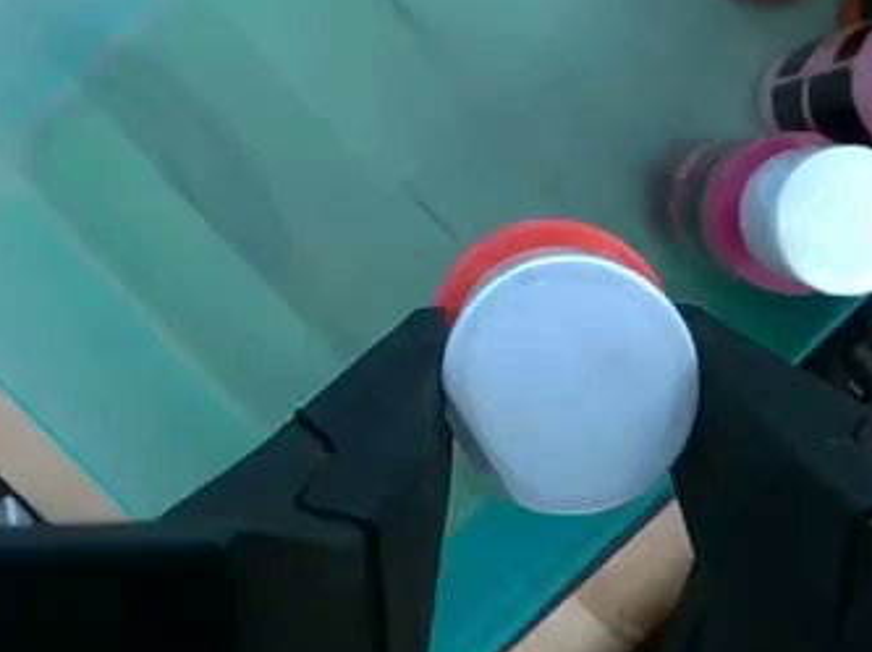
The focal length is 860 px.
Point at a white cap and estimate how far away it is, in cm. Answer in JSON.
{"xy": [569, 346], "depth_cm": 8.8}
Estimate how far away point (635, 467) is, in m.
0.09
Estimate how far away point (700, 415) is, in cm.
8.9
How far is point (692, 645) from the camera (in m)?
0.26
